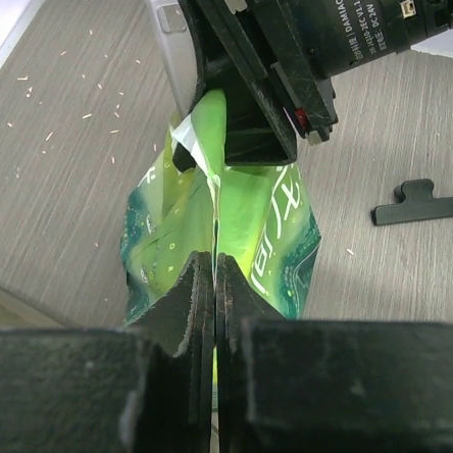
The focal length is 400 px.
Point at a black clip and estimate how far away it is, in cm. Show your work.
Location: (417, 205)
Opposite edges: (415, 181), (419, 219)
Span in the image = √((419 - 415)² + (219 - 181)²) = 38 px
Actual span ≈ 4.2 cm
Depth = focal length · actual span / span in the image = 400 · 4.2 / 38 = 44.2 cm
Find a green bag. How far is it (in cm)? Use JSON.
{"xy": [247, 213], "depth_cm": 21.6}
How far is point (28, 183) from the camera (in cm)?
47.3
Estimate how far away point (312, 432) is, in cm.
2.9
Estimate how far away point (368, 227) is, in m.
0.436
